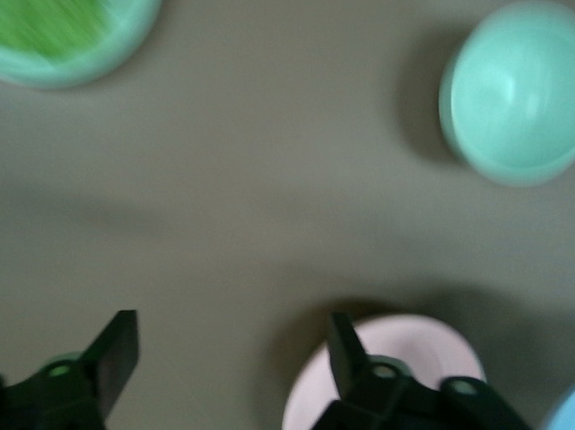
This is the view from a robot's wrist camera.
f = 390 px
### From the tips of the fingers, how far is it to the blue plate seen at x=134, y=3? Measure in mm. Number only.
278

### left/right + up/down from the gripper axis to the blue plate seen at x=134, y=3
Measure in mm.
left by 89, up by 203

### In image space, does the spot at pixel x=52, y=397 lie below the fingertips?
yes

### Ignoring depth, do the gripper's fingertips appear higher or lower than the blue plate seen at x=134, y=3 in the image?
lower

